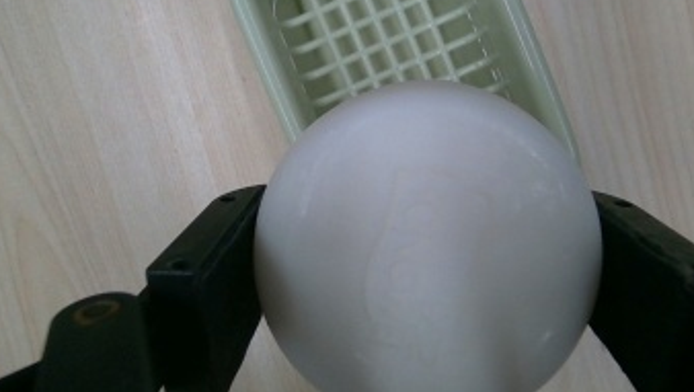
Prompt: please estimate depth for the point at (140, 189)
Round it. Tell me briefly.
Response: About 18 centimetres from the camera.

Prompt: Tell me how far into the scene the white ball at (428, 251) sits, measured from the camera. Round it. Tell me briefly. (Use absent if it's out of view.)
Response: 7 centimetres from the camera.

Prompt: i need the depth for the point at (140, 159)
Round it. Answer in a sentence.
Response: The point at (140, 159) sits about 18 centimetres away.

